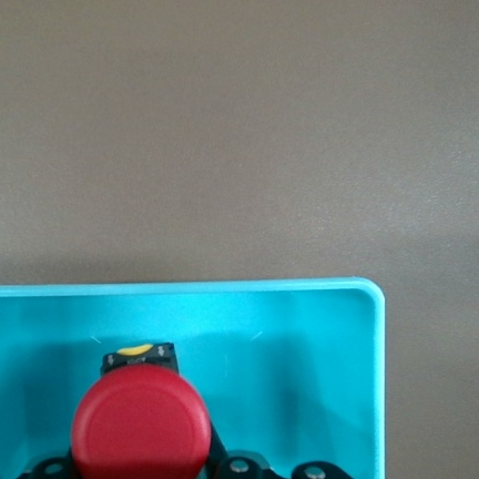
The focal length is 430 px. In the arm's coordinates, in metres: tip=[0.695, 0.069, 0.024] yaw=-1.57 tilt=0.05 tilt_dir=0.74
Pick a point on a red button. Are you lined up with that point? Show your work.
Red button: at (140, 442)
Spot straight below the gripper: (150, 433)
Error right in the picture ≈ 0.002 m
Error up in the picture ≈ 0.017 m (measured in the arm's xy plane; from this camera angle, the point appears below the landing spot)
Picture right, in the arm's axes = (cos(yaw), sin(yaw)) = (cos(-1.57), sin(-1.57)) = (0.001, -1.000)
Picture up, in the arm's axes = (-sin(yaw), cos(yaw)) = (1.000, 0.001)
Move = error right × picture right + error up × picture up = 0.002 × (0.001, -1.000) + 0.017 × (1.000, 0.001) = (0.017, -0.002) m
New position = tip + move = (0.695, 0.069) + (0.017, -0.002) = (0.712, 0.067) m
Length of the move = √(0.017² + (-0.002)²) = 0.017 m
Lined up (within 0.02 m)? 0.017 < 0.02, so yes
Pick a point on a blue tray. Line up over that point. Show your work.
Blue tray: at (307, 333)
Spot straight below the gripper: (150, 433)
Error right in the picture ≈ 0.065 m
Error up in the picture ≈ 0.033 m
Picture right, in the arm's axes = (cos(yaw), sin(yaw)) = (cos(-1.57), sin(-1.57)) = (0.001, -1.000)
Picture up, in the arm's axes = (-sin(yaw), cos(yaw)) = (1.000, 0.001)
Move = error right × picture right + error up × picture up = 0.065 × (0.001, -1.000) + 0.033 × (1.000, 0.001) = (0.033, -0.065) m
New position = tip + move = (0.695, 0.069) + (0.033, -0.065) = (0.728, 0.004) m
Length of the move = √(0.033² + (-0.065)²) = 0.073 m
Lined up before moving (within 0.02 m)? 0.073 ≥ 0.02, so no
